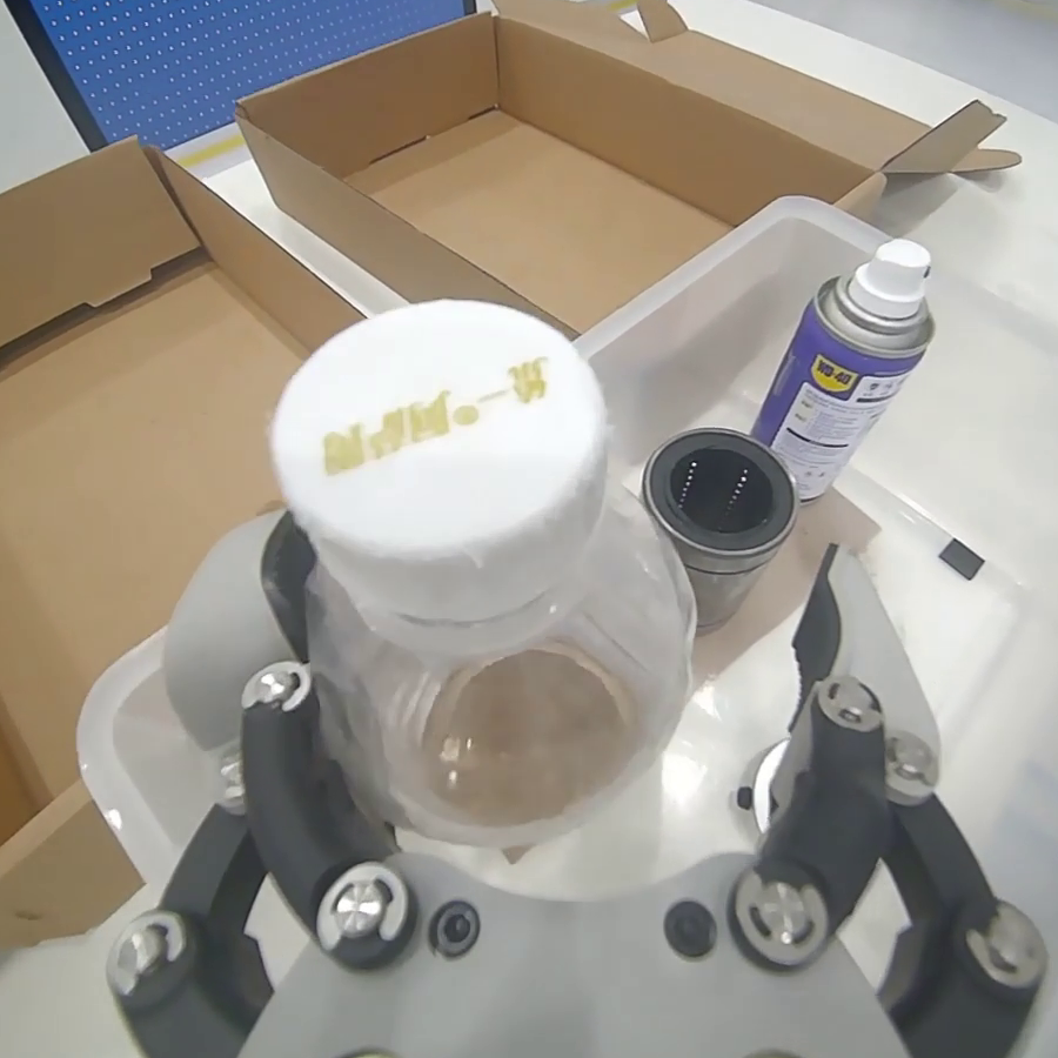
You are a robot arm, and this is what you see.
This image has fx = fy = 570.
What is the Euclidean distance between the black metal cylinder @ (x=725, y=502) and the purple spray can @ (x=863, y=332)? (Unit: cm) 7.2cm
